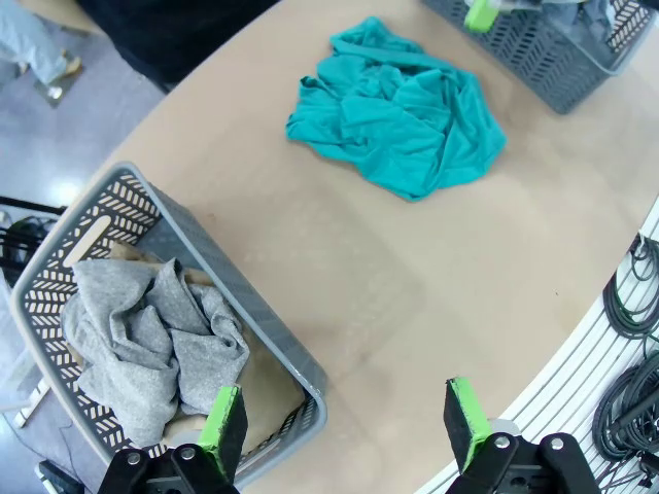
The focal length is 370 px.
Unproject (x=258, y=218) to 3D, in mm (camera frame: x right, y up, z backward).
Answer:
(-80, 36, -423)

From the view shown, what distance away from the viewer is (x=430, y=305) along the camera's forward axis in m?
0.394

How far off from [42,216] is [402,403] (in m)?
1.815

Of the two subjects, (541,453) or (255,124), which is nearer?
(541,453)

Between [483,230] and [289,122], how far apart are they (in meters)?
0.252

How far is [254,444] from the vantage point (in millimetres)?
334

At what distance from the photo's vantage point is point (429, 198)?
1.339 ft

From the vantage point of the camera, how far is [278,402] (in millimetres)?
328

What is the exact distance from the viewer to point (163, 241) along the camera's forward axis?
427mm

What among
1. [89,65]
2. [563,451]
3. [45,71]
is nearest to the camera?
[563,451]

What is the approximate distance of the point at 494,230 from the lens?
0.397 meters

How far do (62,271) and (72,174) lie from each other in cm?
144.4

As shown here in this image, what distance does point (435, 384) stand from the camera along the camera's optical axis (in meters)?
0.383

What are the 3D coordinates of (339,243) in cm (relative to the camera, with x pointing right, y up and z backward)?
(1.1, 0.7, -41.2)

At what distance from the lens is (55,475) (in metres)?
1.198

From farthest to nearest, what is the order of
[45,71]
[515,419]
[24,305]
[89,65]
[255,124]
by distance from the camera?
[89,65] > [45,71] > [515,419] > [255,124] > [24,305]

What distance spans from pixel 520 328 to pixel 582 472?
0.356m

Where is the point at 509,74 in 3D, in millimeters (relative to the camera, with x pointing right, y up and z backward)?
(238, 232, -417)

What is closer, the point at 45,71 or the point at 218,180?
the point at 218,180

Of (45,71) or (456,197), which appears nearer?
(456,197)

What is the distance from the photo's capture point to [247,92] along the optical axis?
0.446 meters

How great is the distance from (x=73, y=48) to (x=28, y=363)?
1.695 meters

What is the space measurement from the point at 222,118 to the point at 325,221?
0.629 ft
